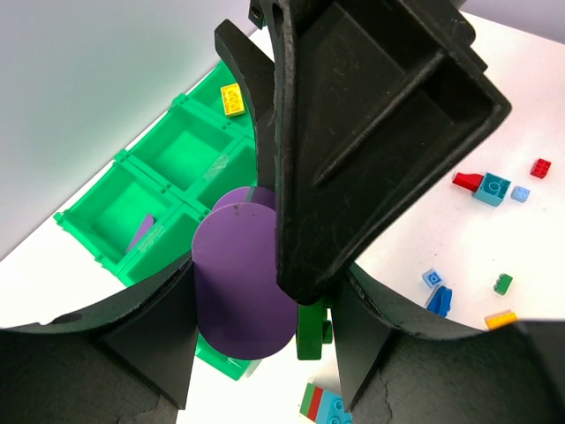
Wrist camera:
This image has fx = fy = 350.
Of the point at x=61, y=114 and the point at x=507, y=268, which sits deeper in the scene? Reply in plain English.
Of the point at x=61, y=114 and the point at x=507, y=268, the more remote from the camera is the point at x=61, y=114.
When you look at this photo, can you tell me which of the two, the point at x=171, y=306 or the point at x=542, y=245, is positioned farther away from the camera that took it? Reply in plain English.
Looking at the point at x=171, y=306 and the point at x=542, y=245, the one further back is the point at x=542, y=245.
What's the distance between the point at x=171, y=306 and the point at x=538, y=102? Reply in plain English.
The distance of the point at x=171, y=306 from the point at x=538, y=102 is about 62.3 cm.
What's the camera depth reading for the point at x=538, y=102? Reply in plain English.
The depth of the point at x=538, y=102 is 51.7 cm.
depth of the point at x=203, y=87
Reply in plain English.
Seen from the camera, the point at x=203, y=87 lies at a depth of 57.8 cm.
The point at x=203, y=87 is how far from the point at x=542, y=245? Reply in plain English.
The point at x=542, y=245 and the point at x=203, y=87 are 54.4 cm apart.
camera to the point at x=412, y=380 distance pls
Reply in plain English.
The picture puts the point at x=412, y=380 at a depth of 5.6 cm.
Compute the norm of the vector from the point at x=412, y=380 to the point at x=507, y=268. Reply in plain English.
As the crow flies, the point at x=412, y=380 to the point at x=507, y=268 is 44.8 cm.
